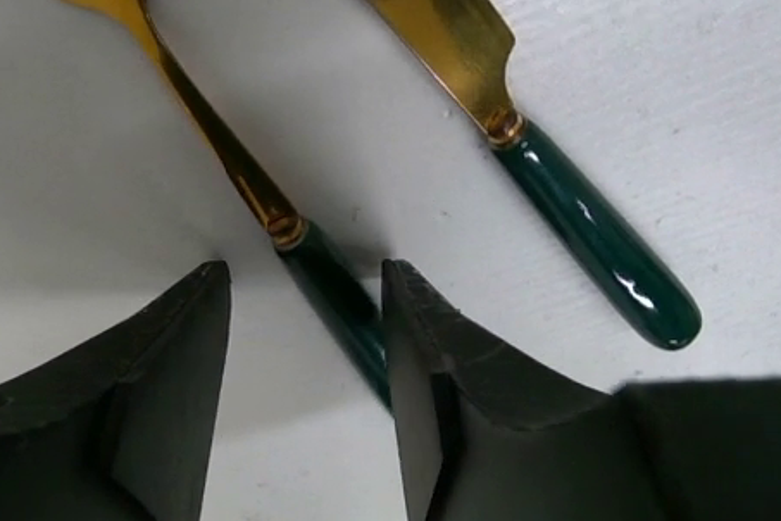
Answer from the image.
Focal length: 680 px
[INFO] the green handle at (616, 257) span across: 13mm.
